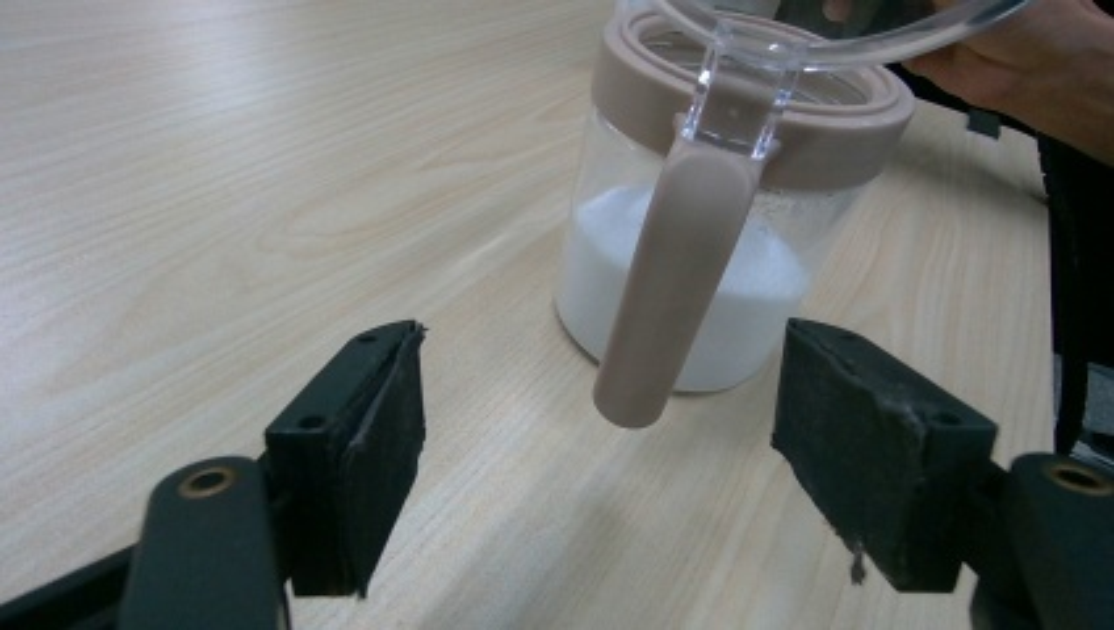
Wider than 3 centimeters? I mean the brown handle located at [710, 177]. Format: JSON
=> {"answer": false}
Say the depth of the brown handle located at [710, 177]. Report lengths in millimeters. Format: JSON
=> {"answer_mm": 103}
